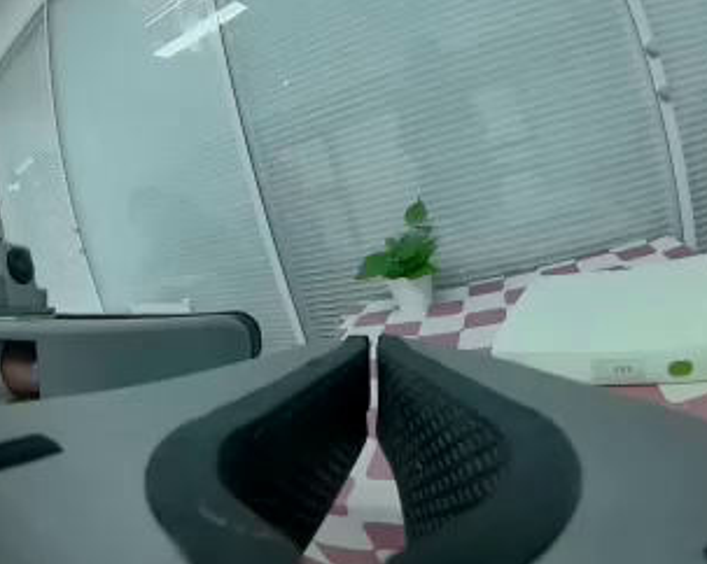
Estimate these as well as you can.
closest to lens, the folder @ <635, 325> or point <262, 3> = the folder @ <635, 325>
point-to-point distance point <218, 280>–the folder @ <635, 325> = 118.1 cm
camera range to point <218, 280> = 123.4 cm
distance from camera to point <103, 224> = 139.4 cm
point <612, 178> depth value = 70.1 cm
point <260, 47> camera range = 85.0 cm
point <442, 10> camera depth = 66.2 cm
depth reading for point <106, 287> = 154.2 cm
